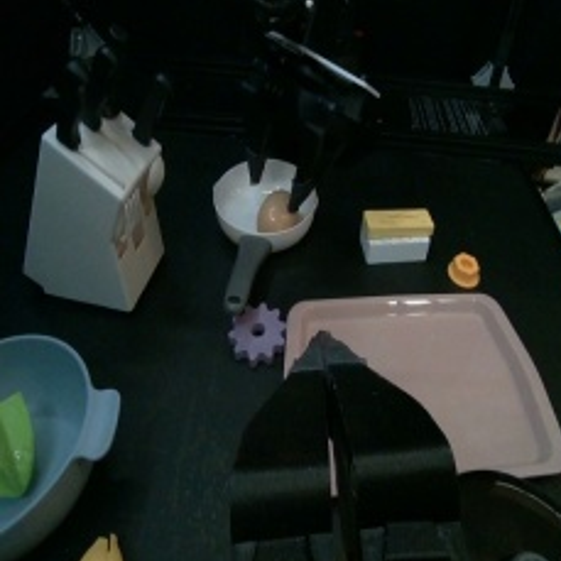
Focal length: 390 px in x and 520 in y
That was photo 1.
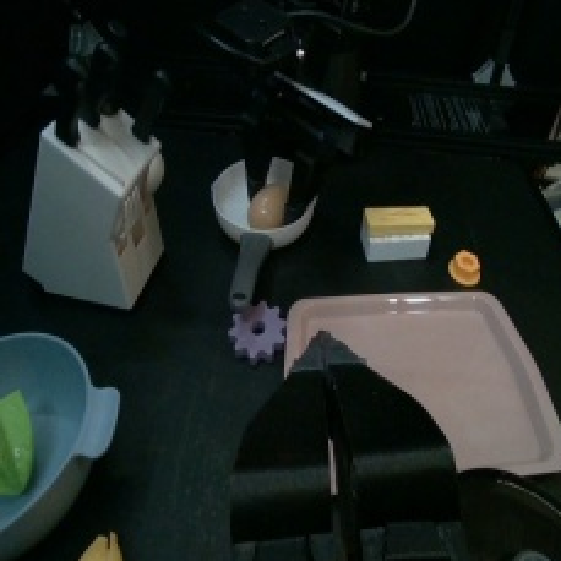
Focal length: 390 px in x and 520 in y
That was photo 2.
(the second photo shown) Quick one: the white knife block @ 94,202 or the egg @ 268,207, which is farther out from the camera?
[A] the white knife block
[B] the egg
[B] the egg
